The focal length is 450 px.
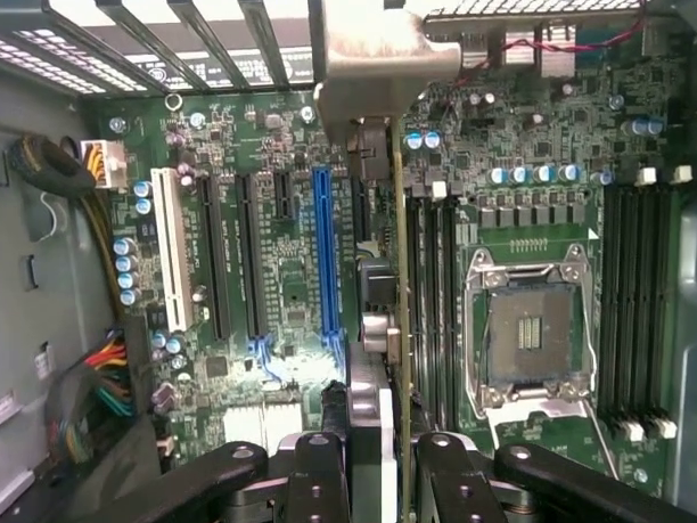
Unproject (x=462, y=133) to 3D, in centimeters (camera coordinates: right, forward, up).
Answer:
(6.2, 24.4, 6.9)

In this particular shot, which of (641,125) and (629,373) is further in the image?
(629,373)

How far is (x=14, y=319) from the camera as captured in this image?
17.5cm

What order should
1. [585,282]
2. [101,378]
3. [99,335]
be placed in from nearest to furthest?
[101,378], [99,335], [585,282]

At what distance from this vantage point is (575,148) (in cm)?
24.8

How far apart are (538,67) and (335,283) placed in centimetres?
14.8

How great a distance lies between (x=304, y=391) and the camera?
0.847ft

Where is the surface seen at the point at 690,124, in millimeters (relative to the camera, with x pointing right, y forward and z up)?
(188, 244, 75)

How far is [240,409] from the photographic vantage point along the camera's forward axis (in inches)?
10.00

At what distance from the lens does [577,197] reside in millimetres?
251

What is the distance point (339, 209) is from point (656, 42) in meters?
0.176

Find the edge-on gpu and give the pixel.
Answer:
(378, 318)

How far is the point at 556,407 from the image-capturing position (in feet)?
0.844

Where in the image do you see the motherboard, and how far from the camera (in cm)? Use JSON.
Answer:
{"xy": [283, 271], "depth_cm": 24.8}

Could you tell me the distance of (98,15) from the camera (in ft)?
0.451

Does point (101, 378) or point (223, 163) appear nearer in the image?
point (101, 378)

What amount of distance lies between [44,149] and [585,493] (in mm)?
219

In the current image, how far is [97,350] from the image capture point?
21.2 centimetres

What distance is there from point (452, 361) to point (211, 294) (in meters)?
0.142
